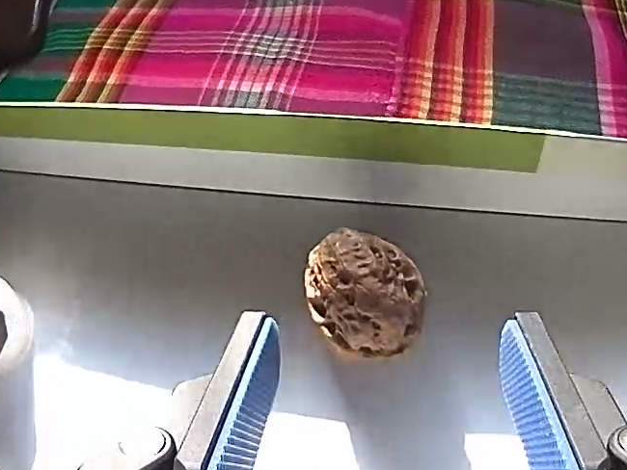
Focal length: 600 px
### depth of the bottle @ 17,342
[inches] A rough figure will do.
Approximately 5 inches.

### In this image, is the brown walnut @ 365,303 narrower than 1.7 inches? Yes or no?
Yes

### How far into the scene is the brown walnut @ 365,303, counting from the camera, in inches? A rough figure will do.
Close to 5 inches.

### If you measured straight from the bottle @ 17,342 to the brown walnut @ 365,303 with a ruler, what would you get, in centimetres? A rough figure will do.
Roughly 10 centimetres in a straight line.

